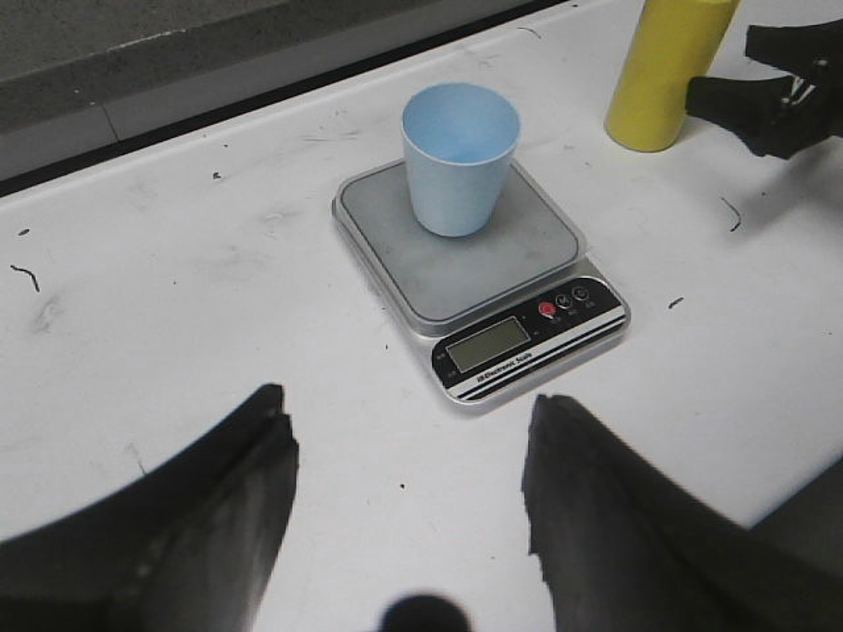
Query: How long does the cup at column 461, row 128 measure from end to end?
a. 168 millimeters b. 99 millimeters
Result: b. 99 millimeters
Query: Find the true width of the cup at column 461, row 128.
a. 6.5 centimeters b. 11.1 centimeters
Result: a. 6.5 centimeters
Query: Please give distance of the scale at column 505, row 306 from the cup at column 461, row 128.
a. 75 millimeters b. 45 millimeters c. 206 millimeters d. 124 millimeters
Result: d. 124 millimeters
